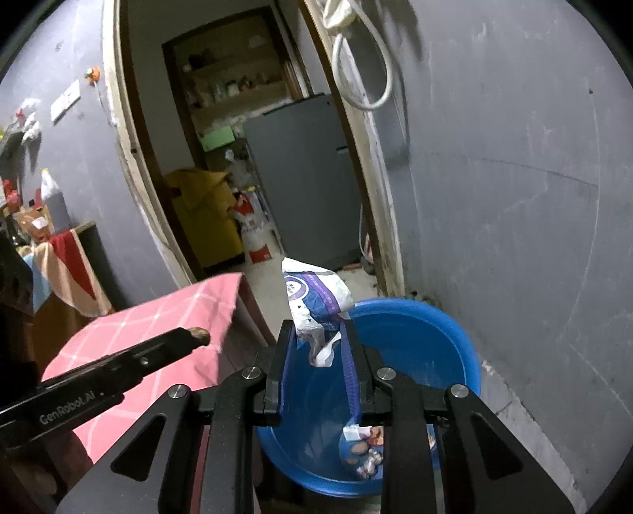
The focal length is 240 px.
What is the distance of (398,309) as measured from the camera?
328 millimetres

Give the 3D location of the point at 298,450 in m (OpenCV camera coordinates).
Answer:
(-0.020, 0.241, 0.246)

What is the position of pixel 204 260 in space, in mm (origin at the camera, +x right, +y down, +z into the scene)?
(-803, -23, 1666)

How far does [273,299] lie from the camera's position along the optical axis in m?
1.245

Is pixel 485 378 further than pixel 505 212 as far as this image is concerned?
Yes

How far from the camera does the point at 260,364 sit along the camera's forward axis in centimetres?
8.7

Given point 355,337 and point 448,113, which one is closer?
point 355,337

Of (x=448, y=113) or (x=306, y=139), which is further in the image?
(x=306, y=139)

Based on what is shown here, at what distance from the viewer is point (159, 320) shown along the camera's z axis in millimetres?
340

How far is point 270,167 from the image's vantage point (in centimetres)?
96.9

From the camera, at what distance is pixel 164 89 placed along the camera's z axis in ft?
4.194

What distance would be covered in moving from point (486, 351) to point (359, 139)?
76.0cm

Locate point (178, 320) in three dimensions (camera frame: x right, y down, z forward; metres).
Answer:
(-0.188, 0.079, 0.295)

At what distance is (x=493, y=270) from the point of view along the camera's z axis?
47.4cm

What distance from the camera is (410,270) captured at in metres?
0.876

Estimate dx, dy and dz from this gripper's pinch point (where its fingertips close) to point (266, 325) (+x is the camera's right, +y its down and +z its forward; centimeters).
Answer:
(-10.4, 9.7, 37.6)

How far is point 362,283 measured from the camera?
44.51 inches

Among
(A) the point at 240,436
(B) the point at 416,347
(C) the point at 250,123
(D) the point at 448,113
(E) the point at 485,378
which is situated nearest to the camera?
(A) the point at 240,436

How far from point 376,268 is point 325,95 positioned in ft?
2.645

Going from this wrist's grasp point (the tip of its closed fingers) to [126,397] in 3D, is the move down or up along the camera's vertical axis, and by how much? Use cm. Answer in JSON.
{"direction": "down", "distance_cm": 11.9}

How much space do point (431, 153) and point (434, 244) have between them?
0.299 m

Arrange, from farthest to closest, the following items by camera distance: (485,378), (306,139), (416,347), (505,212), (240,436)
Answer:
(306,139) > (485,378) > (505,212) > (416,347) > (240,436)

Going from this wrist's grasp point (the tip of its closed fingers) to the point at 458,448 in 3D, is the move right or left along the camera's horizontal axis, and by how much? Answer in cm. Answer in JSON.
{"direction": "right", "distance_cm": 3.8}

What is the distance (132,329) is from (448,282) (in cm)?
85.2

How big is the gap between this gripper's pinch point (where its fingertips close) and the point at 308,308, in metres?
0.020

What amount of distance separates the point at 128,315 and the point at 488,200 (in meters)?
0.805

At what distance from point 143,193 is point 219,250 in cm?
107.2
